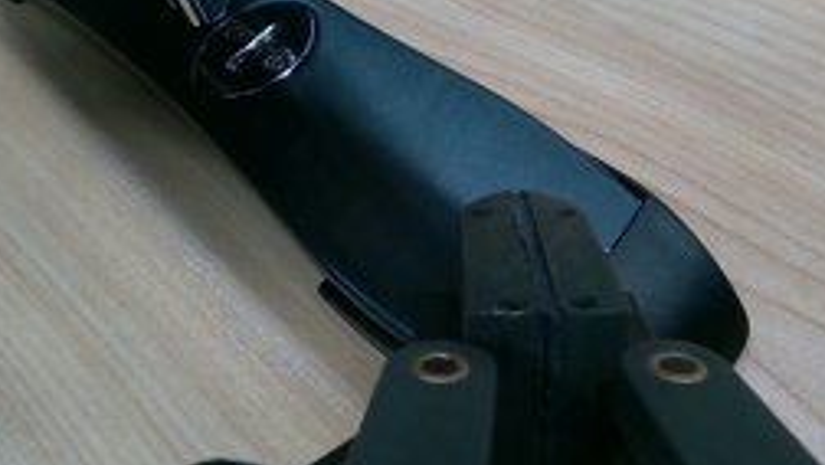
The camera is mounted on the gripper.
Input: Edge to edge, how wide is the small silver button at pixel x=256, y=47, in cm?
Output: 1.6 cm.
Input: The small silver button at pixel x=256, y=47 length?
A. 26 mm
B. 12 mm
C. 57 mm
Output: A
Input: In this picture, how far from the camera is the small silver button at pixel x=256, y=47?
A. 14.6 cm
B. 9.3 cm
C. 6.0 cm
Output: A
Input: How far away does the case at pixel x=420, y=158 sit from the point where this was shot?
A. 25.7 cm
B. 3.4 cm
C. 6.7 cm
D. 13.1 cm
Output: D
